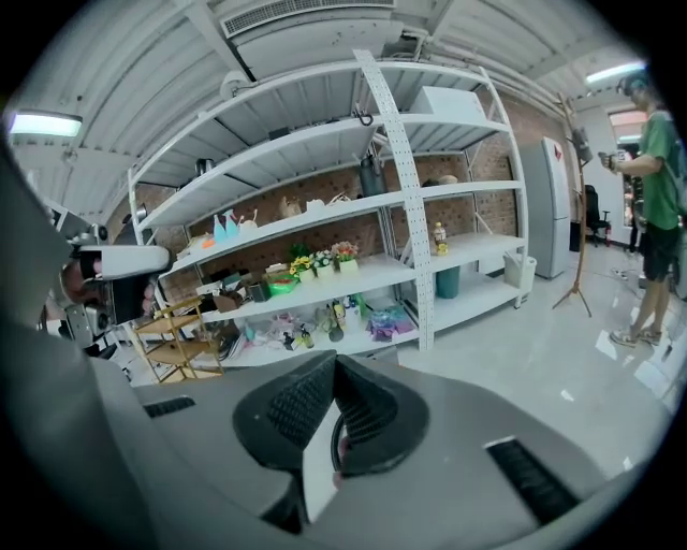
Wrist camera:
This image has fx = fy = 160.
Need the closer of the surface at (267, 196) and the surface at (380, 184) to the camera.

the surface at (380, 184)

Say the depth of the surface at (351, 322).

around 3.7 ft

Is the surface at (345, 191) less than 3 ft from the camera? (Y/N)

N

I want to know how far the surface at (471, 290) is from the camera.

around 3.9 ft

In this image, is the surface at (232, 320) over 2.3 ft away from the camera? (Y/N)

Y

